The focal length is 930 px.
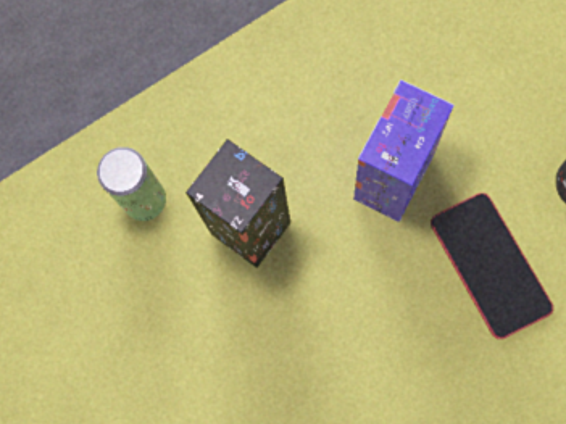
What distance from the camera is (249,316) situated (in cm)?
106.5

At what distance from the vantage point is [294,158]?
3.622 ft

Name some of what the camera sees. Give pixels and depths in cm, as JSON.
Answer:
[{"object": "box", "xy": [241, 202], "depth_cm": 88.2}, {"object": "phone", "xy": [491, 266], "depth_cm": 105.8}]

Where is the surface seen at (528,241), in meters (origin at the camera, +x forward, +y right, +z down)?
(1.071, 0.277, 0.033)

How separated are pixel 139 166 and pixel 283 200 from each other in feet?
0.508

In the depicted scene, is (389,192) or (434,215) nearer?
(389,192)

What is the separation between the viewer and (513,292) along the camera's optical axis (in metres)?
1.050

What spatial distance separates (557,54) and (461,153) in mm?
169

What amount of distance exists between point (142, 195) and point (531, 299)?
442 millimetres

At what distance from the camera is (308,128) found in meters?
1.111

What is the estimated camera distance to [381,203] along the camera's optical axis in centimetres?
104.2

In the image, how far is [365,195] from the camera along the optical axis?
104.5 centimetres

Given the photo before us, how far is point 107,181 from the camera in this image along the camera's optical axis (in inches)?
38.12

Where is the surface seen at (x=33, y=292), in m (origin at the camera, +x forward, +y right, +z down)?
(1.082, -0.292, 0.094)

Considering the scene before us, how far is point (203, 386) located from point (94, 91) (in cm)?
96.9

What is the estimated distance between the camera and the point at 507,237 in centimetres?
106.4
